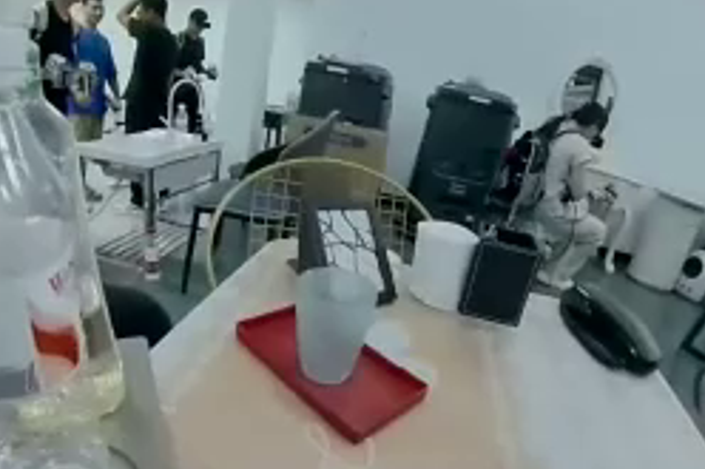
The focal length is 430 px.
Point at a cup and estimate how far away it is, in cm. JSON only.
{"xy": [334, 297], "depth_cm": 41.0}
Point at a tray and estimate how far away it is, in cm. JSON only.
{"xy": [359, 407], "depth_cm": 39.3}
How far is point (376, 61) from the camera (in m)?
2.905
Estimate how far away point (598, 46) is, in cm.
284.2
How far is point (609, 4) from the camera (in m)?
2.722
